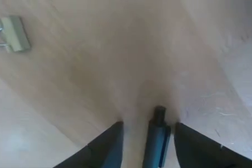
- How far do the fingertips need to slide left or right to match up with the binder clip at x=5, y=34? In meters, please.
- Roughly 0.064 meters left.
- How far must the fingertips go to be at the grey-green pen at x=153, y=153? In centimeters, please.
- approx 1.6 centimeters
